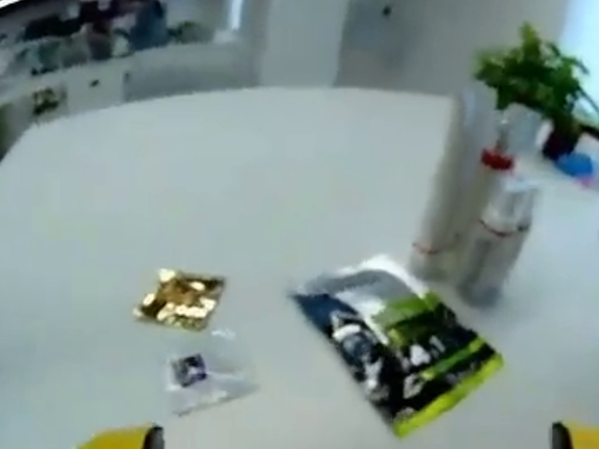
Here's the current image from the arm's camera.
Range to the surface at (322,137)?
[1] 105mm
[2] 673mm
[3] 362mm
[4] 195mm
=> 2
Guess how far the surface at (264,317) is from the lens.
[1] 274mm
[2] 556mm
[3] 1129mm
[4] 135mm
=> 1
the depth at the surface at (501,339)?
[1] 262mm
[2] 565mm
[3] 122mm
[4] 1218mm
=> 1
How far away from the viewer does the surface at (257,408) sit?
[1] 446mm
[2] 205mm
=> 2
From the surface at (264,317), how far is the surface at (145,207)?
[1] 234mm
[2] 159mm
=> 1
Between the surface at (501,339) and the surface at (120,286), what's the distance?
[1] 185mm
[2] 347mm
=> 2
